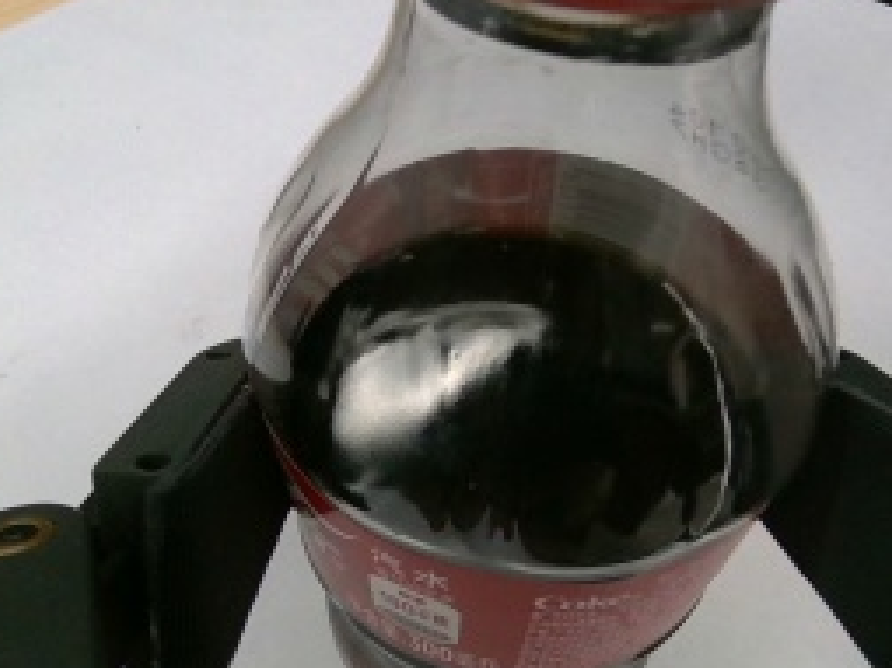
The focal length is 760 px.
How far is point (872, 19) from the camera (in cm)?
39.6
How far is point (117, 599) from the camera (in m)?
0.07
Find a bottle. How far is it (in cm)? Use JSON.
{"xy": [540, 330], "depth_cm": 7.1}
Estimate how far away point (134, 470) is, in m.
0.07
